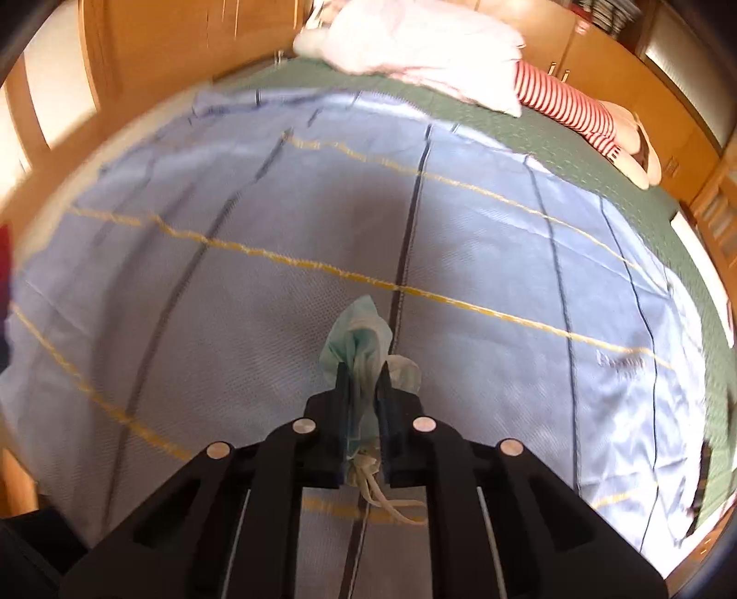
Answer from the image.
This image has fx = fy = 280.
Query: Where in the image do you see the crumpled light-green face mask, and how far from the camera (in cm)?
Result: 362,341, 12.2 centimeters
Query: Find the distance between the spot at 595,327 and the camera.
Result: 20.6 centimeters
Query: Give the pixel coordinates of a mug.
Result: can't see any mug
Query: how far away is the bedspread near 484,257 from the camera in this shot
Result: 22.8 centimeters
